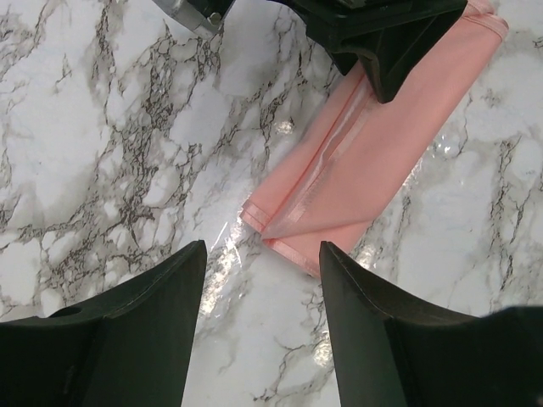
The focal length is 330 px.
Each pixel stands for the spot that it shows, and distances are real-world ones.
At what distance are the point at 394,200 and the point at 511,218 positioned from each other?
101mm

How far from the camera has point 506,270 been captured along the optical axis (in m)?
0.28

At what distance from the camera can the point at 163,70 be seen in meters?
0.28

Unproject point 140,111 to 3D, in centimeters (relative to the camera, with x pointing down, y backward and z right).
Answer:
(-8.2, -28.2, -11.4)

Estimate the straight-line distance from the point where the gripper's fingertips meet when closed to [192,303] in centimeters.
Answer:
3.8

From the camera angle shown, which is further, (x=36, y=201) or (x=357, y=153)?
(x=36, y=201)

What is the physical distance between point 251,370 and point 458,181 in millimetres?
239

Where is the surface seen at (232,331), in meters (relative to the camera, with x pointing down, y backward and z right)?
(0.107, -0.284, -0.035)

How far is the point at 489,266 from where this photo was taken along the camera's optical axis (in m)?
0.28

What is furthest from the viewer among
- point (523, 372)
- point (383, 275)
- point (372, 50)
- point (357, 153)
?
point (383, 275)

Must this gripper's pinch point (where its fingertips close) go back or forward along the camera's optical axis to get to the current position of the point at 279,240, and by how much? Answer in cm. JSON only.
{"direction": "forward", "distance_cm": 10.7}

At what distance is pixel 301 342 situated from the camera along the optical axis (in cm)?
28.3

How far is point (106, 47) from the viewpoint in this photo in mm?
281

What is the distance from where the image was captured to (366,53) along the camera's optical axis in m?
0.18

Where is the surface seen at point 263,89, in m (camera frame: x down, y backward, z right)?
(-0.099, -0.279, -0.009)

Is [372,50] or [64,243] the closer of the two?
[372,50]

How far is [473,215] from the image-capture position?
0.28m

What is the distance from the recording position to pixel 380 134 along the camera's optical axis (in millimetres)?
260

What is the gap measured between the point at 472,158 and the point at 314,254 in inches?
6.19

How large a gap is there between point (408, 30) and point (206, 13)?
123 mm

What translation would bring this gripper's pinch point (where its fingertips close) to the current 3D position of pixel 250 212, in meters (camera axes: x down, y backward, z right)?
(-0.015, -0.117, -0.012)

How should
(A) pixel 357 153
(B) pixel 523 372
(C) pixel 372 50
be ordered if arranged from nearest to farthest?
(B) pixel 523 372, (C) pixel 372 50, (A) pixel 357 153

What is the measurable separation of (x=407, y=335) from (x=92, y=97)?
0.31 m

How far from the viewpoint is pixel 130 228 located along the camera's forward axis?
0.28 metres

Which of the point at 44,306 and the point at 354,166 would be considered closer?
the point at 354,166

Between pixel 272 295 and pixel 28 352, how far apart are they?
0.800ft

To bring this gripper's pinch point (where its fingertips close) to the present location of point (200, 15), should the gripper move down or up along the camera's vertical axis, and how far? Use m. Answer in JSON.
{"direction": "up", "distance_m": 0.100}
